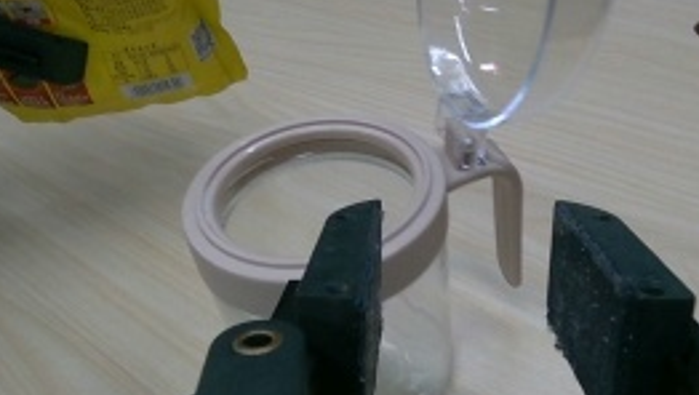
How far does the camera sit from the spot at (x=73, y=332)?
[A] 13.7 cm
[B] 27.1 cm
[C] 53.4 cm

B

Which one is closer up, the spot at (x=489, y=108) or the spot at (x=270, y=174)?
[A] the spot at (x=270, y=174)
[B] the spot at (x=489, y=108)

B

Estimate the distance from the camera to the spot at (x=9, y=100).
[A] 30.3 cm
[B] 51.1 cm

A

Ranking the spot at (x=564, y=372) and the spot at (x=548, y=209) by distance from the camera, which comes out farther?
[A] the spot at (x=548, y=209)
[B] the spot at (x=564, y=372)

A

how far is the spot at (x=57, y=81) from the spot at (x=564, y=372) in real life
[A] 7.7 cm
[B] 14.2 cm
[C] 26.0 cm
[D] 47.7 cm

C

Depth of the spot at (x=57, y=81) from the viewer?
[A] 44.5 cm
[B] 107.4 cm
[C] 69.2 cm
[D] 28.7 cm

D

